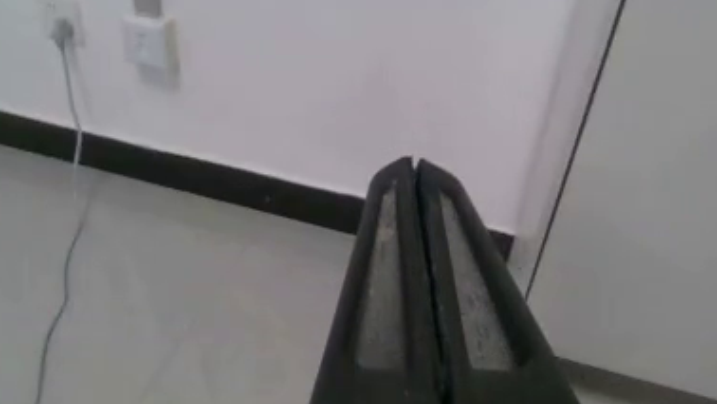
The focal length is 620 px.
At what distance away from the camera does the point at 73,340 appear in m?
0.727

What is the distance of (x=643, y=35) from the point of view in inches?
16.07

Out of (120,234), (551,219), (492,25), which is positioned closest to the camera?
(551,219)

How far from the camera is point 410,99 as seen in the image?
0.741 metres

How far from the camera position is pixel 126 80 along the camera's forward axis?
835 millimetres

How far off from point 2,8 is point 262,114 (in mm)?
380

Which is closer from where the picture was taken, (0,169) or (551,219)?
(551,219)

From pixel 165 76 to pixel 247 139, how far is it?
0.133m

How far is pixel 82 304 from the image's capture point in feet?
2.508

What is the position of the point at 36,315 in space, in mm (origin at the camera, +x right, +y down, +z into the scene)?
(-395, 139, 750)

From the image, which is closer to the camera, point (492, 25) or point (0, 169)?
point (492, 25)

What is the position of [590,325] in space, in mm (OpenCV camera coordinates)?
(217, 116, 576)

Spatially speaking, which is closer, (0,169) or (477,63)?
(477,63)

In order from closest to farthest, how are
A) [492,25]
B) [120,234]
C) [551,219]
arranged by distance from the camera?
[551,219] < [492,25] < [120,234]

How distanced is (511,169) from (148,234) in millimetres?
489

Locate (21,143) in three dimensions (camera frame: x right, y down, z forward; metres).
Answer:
(-0.517, -0.090, 0.940)

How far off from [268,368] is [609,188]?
427 mm

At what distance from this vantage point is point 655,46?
411mm

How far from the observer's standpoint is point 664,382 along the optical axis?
0.599 m

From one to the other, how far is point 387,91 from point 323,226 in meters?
0.218

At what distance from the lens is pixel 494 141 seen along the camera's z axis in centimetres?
74.2

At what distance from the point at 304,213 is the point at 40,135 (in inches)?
16.57

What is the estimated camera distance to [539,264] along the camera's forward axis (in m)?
0.544
